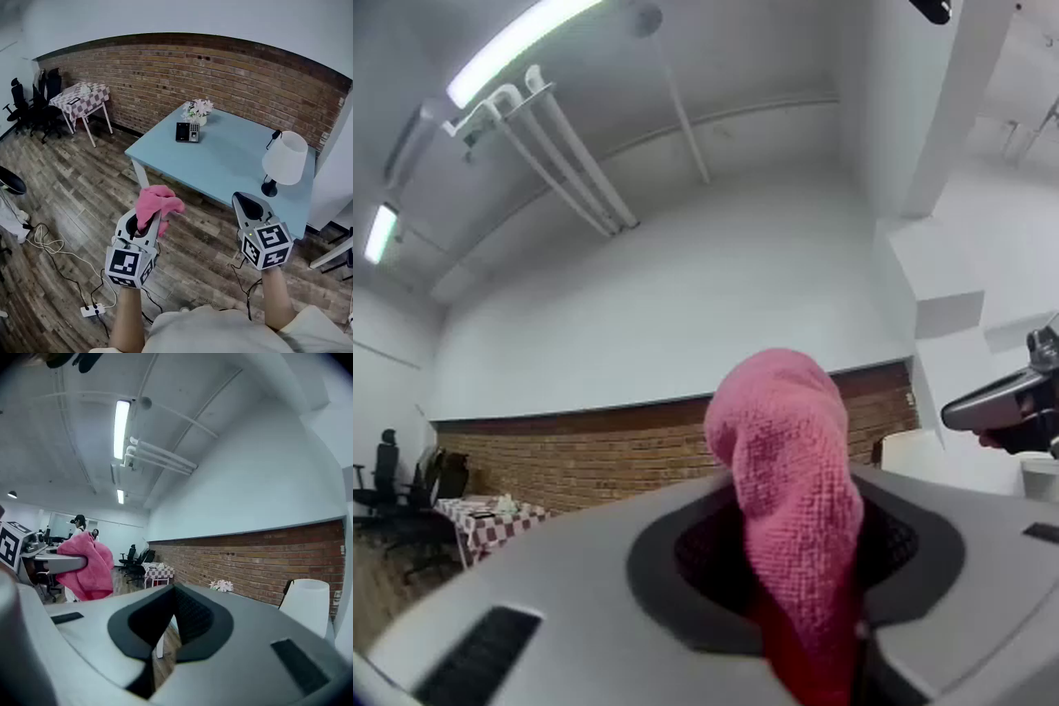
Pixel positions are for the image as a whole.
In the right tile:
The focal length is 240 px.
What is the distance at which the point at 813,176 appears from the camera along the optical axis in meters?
1.418

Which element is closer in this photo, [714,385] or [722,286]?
[714,385]

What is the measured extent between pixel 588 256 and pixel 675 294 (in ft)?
3.103

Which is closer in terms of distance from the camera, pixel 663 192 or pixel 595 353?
pixel 595 353

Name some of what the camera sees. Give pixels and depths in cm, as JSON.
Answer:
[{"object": "cloth", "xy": [790, 489], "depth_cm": 6.7}]

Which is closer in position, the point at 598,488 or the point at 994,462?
the point at 994,462

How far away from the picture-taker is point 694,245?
5.002 feet

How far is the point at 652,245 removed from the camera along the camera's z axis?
165.7cm

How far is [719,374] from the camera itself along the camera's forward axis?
1.210 meters

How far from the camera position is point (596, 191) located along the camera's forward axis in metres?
1.546

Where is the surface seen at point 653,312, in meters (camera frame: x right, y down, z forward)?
(-0.307, -0.235, 1.463)

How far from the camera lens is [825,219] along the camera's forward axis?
127.4 centimetres

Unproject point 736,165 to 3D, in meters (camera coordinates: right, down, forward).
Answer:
(0.160, -1.434, 1.609)

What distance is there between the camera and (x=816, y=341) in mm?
1083

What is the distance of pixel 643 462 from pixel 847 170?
7.804ft

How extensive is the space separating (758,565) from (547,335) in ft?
6.775

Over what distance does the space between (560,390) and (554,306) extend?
682 millimetres

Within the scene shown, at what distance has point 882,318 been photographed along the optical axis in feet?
3.274
